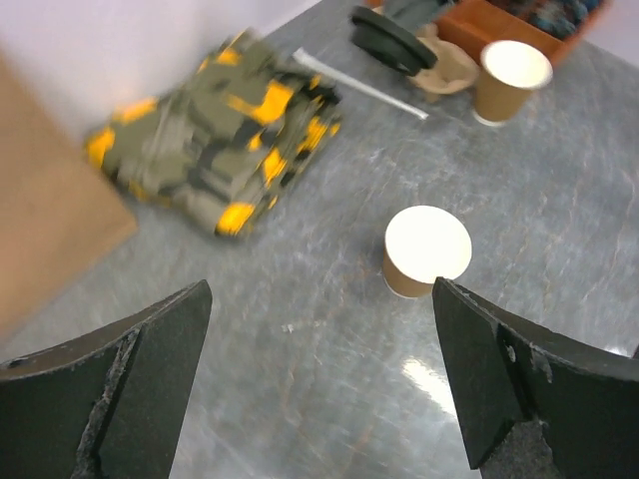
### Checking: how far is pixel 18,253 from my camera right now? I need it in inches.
About 15.4 in.

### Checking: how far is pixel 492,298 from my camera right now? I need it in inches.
About 18.7 in.

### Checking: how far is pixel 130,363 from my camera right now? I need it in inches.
About 3.5 in.

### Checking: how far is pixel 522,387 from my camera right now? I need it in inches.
About 3.3 in.

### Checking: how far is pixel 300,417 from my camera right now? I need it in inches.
About 16.1 in.

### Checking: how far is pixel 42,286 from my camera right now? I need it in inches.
About 17.2 in.

